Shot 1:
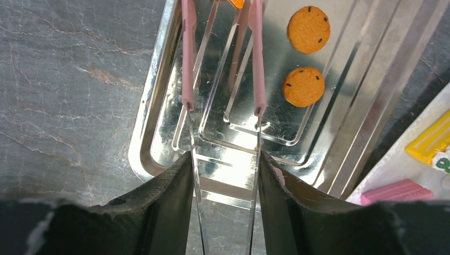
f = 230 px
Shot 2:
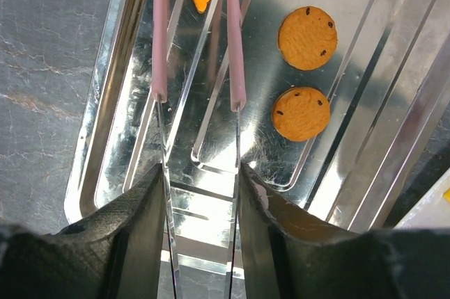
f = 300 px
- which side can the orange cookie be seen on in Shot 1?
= right
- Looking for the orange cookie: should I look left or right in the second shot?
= right
